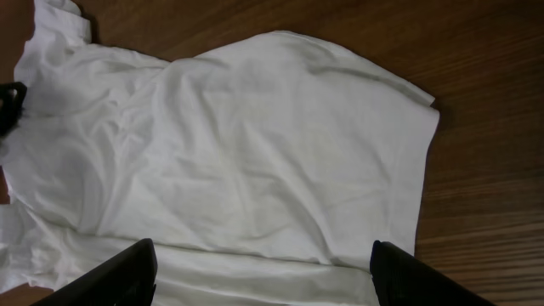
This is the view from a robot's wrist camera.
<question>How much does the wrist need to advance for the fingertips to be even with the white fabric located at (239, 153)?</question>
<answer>0.21 m</answer>
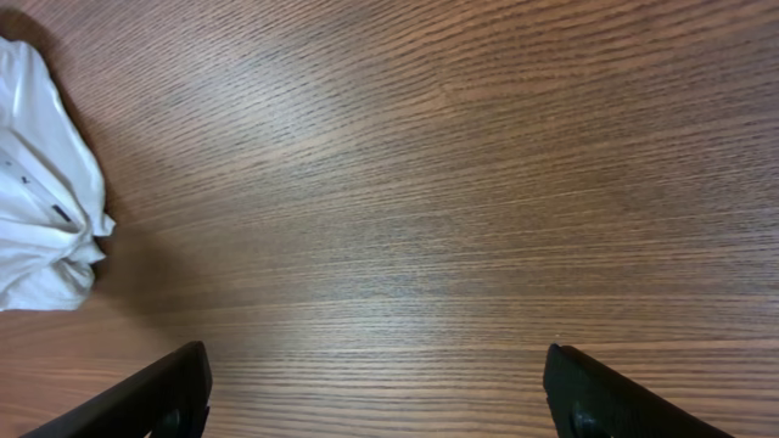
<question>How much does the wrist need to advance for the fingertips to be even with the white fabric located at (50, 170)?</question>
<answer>0.19 m</answer>
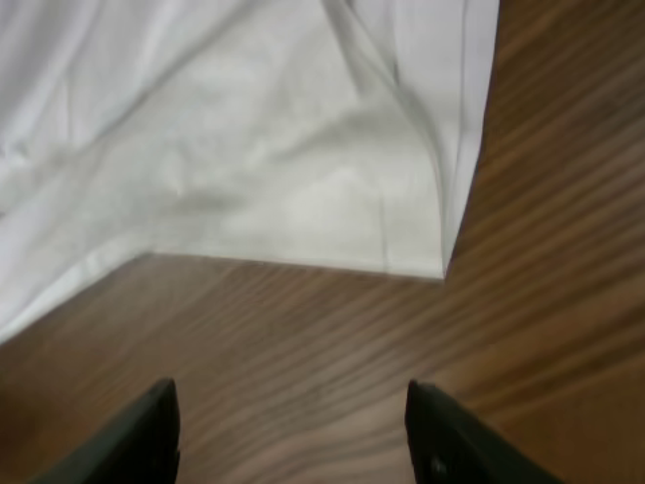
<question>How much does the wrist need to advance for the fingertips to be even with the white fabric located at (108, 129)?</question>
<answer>0.14 m</answer>
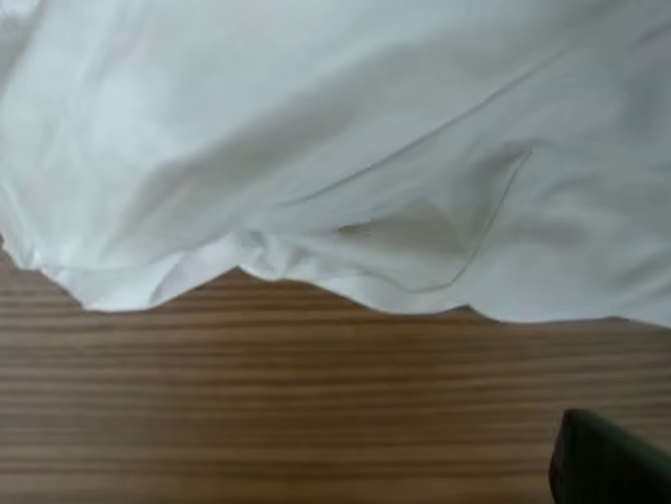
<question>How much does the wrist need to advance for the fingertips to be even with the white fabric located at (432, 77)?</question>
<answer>0.14 m</answer>
